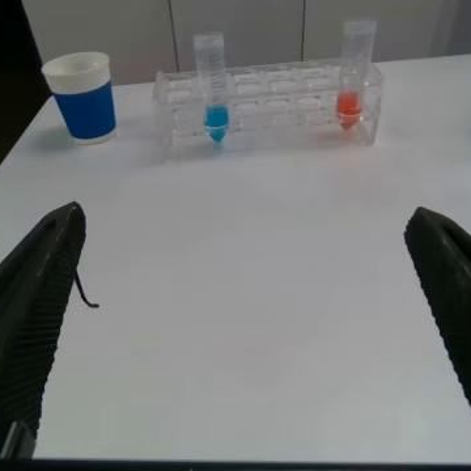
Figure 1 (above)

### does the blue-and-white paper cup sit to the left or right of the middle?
left

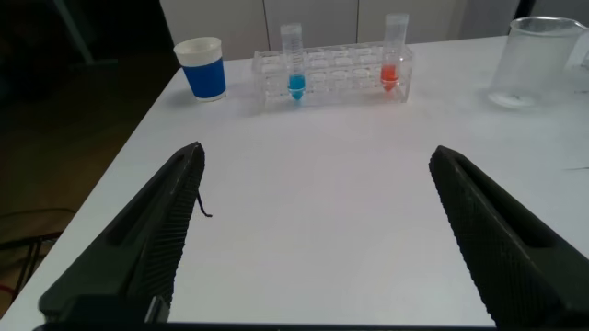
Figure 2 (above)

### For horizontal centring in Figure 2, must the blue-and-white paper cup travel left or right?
right

